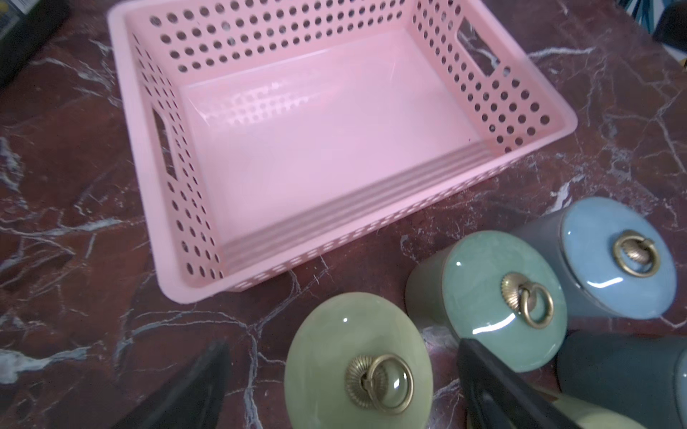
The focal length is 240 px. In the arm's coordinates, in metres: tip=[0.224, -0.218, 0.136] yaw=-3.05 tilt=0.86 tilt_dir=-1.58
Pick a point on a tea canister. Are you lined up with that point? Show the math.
Tea canister: pixel (359, 367)
Going straight down, the gripper lands at: (338, 344)
Offset right in the image ≈ 0.009 m
Offset up in the image ≈ -0.008 m
Image right, in the arm's axes = (cos(yaw), sin(yaw)) = (cos(-3.05), sin(-3.05)) = (-0.996, -0.091)
Image up, in the arm's axes = (-sin(yaw), cos(yaw)) = (0.091, -0.996)
Move = offset right * image right + offset up * image up = 0.009 * (-0.996, -0.091) + (-0.008) * (0.091, -0.996) = (-0.010, 0.007) m
Target = tip + move = (0.224, -0.218) + (-0.010, 0.007) = (0.214, -0.211) m
Length of the move = sqrt((-0.010)^2 + 0.007^2) = 0.012 m
Lined up (within 0.02 m)? 0.012 < 0.02, so yes
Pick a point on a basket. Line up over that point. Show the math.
Basket: pixel (313, 117)
Going straight down, the gripper lands at: (338, 344)
Offset right in the image ≈ -0.019 m
Offset up in the image ≈ 0.217 m
Image right, in the arm's axes = (cos(yaw), sin(yaw)) = (cos(-3.05), sin(-3.05)) = (-0.996, -0.091)
Image up, in the arm's axes = (-sin(yaw), cos(yaw)) = (0.091, -0.996)
Move = offset right * image right + offset up * image up = -0.019 * (-0.996, -0.091) + 0.217 * (0.091, -0.996) = (0.039, -0.214) m
Target = tip + move = (0.224, -0.218) + (0.039, -0.214) = (0.263, -0.432) m
Length of the move = sqrt(0.039^2 + (-0.214)^2) = 0.218 m
Already lined up (within 0.02 m)? 0.218 >= 0.02, so no
